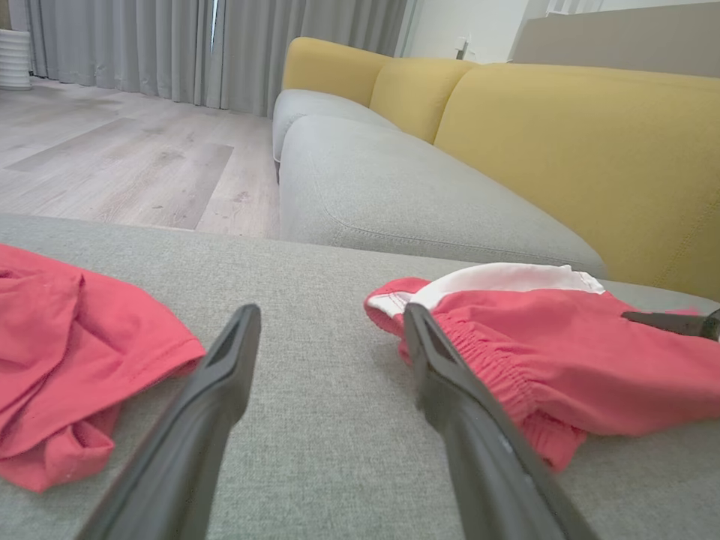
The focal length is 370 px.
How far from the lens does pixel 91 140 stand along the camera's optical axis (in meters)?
1.622

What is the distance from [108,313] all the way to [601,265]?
0.781m

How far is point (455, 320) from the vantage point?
17.9 cm

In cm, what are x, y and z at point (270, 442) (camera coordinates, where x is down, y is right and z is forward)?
(7.5, -3.9, 15.3)

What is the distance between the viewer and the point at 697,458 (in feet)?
0.689

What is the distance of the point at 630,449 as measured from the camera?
203mm

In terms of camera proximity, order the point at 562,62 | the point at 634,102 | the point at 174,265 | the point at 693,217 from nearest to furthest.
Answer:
the point at 174,265 → the point at 693,217 → the point at 634,102 → the point at 562,62

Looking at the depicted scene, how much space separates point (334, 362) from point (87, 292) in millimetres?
135

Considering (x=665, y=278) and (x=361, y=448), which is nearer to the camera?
(x=361, y=448)

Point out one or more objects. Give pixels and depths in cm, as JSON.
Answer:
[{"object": "wooden floor", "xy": [75, 151], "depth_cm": 145.2}, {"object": "shorts", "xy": [569, 360], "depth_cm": 16.3}]

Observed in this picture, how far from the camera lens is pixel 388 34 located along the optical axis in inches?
124.77

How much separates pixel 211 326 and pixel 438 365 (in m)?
0.158

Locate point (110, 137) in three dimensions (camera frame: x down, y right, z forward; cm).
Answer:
(-65.4, -122.2, 171.3)

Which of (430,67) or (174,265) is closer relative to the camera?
(174,265)

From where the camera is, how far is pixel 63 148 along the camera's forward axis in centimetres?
144.8

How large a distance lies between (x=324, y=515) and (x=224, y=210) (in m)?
1.279

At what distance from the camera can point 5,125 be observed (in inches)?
60.30

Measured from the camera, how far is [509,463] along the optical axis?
68 millimetres
